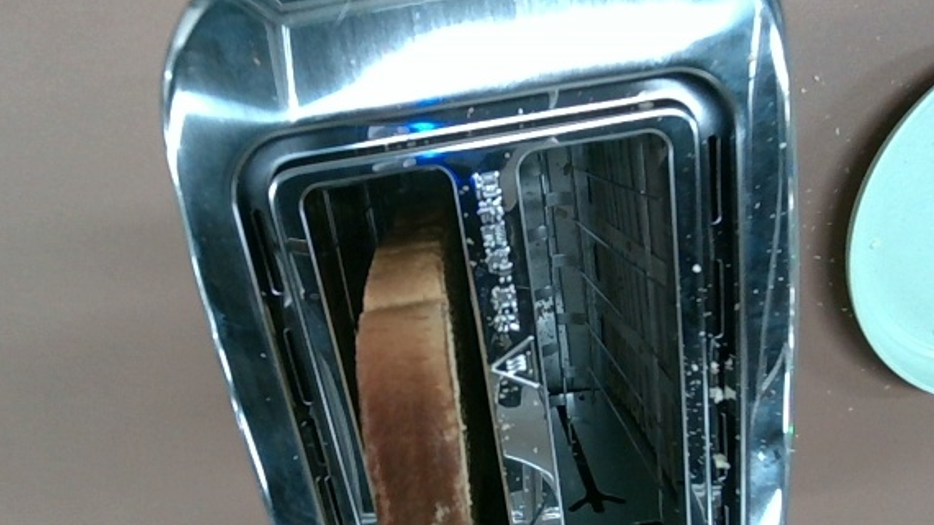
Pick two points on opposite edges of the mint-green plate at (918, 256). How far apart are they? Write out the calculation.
Physical span: about 15.6 cm
Edges: (918, 102), (918, 388)
Apparent span = 388 - 102 = 286 px
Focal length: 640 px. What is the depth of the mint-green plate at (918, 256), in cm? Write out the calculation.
Depth = focal length * physical span / apparent span = 640 * 15.6 / 286 = 34.9 cm
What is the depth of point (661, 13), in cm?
13.9
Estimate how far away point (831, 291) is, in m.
0.36
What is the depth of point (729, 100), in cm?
14.6
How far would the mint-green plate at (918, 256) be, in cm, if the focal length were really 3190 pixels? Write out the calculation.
Depth = focal length * physical span / apparent span = 3190 * 15.6 / 286 = 174.0 cm
